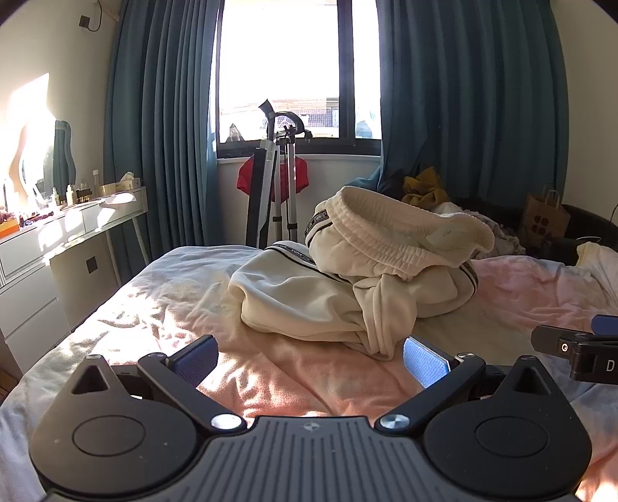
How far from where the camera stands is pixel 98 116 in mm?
1319

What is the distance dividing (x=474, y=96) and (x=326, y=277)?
1.569 m

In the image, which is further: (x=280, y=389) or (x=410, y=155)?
(x=410, y=155)

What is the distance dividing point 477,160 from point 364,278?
1480mm

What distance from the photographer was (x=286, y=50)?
1.432m

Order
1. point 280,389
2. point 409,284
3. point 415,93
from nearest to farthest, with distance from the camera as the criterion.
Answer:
point 280,389 < point 409,284 < point 415,93

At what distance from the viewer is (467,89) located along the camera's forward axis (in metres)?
1.230

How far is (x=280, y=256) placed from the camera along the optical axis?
1.793 ft

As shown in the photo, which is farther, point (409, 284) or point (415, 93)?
point (415, 93)

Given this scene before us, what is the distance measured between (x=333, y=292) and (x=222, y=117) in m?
1.643

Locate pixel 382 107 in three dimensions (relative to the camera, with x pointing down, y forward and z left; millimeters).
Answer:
(-806, 1258, -354)

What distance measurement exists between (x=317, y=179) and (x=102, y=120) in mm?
1549

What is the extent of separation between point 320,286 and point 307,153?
133.5 cm

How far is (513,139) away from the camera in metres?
1.312

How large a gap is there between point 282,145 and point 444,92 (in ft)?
3.139

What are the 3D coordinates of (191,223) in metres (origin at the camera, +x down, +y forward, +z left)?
(-0.274, 1.649, 0.742)

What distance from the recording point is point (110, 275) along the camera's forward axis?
1.673 meters

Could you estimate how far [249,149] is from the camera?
157.5 centimetres

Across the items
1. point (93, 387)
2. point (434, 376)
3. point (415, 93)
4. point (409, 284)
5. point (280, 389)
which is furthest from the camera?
point (415, 93)

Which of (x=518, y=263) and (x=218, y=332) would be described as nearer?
(x=218, y=332)

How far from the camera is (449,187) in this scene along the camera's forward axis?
1474mm

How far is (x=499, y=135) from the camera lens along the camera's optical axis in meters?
1.320

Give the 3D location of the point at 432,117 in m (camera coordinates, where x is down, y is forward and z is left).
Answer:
(-0.823, 1.328, -0.659)
